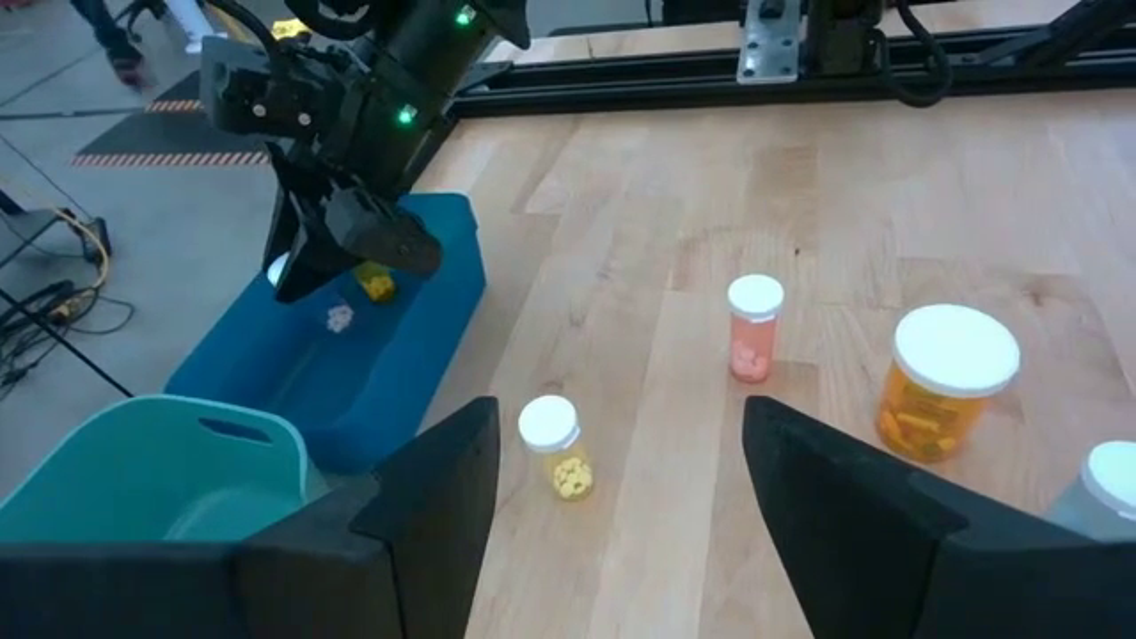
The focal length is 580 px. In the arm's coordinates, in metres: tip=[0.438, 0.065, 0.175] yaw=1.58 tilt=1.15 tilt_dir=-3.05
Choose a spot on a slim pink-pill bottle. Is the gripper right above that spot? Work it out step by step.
Slim pink-pill bottle: pixel (755, 293)
Going straight down, the gripper lands: below the picture
Offset right in the picture ≈ 0.060 m
Offset up in the picture ≈ 0.147 m
Picture right, in the arm's axes = (cos(yaw), sin(yaw)) = (cos(1.58), sin(1.58)) = (-0.009, 1.000)
Picture up, in the arm's axes = (-sin(yaw), cos(yaw)) = (-1.000, -0.009)
Move = offset right × picture right + offset up × picture up = 0.060 × (-0.009, 1.000) + 0.147 × (-1.000, -0.009) = (-0.148, 0.059) m
Target = tip + move = (0.438, 0.065) + (-0.148, 0.059) = (0.290, 0.124) m
Length of the move = √((-0.148)² + 0.059²) = 0.159 m
Lined up (within 0.02 m)? 0.159 ≥ 0.02, so no
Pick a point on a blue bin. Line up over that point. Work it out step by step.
Blue bin: pixel (361, 419)
Going straight down, the gripper lands: below the picture
Offset right in the picture ≈ -0.141 m
Offset up in the picture ≈ 0.107 m
Picture right, in the arm's axes = (cos(yaw), sin(yaw)) = (cos(1.58), sin(1.58)) = (-0.009, 1.000)
Picture up, in the arm's axes = (-sin(yaw), cos(yaw)) = (-1.000, -0.009)
Move = offset right × picture right + offset up × picture up = -0.141 × (-0.009, 1.000) + 0.107 × (-1.000, -0.009) = (-0.106, -0.142) m
Target = tip + move = (0.438, 0.065) + (-0.106, -0.142) = (0.332, -0.077) m
Length of the move = √((-0.106)² + (-0.142)²) = 0.177 m
Lined up to begin with (within 0.02 m)? 0.177 ≥ 0.02, so no
